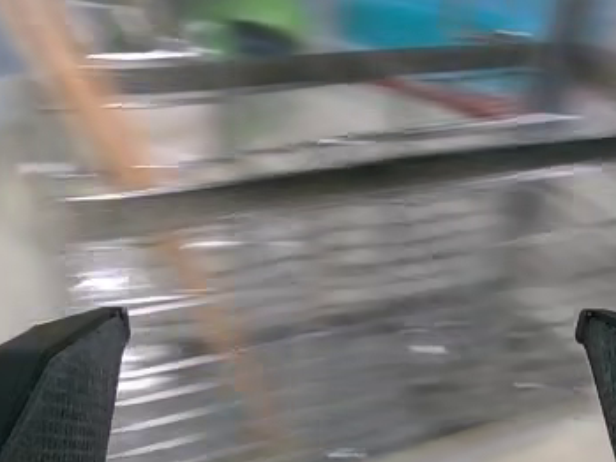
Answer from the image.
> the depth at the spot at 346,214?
Roughly 206 millimetres.
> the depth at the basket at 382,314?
Roughly 232 millimetres.
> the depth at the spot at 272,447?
Roughly 246 millimetres.
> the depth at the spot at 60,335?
Roughly 81 millimetres.
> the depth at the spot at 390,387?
Roughly 251 millimetres.
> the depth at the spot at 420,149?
Roughly 180 millimetres.
